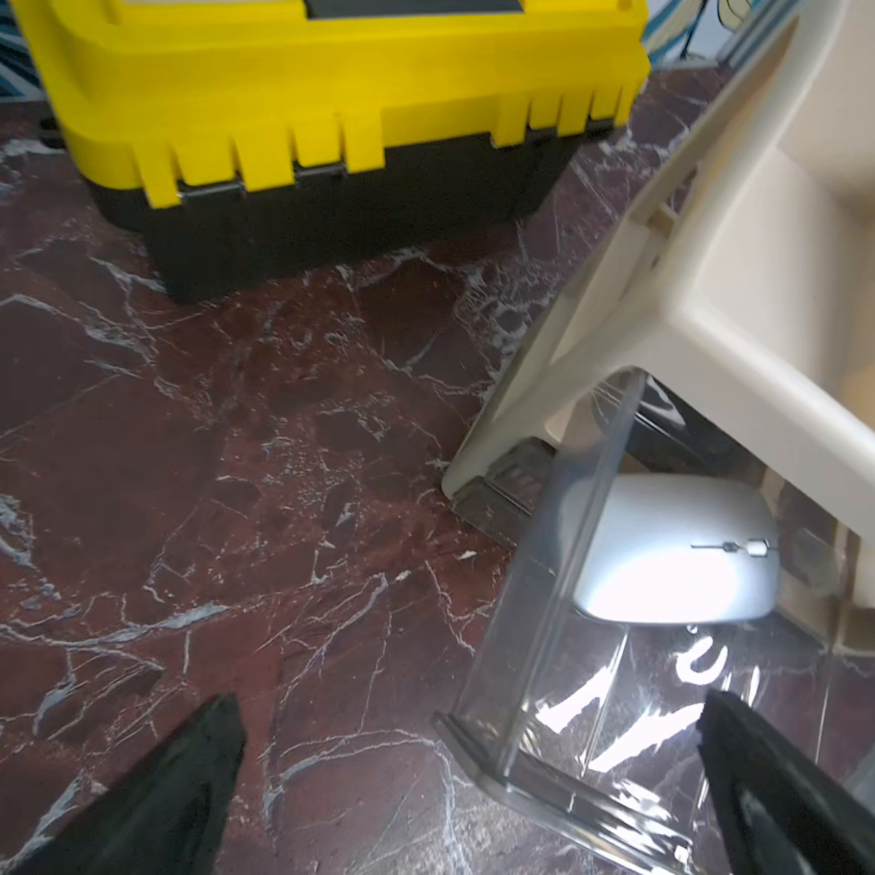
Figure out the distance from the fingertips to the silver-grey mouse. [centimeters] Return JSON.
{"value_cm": 13.0}
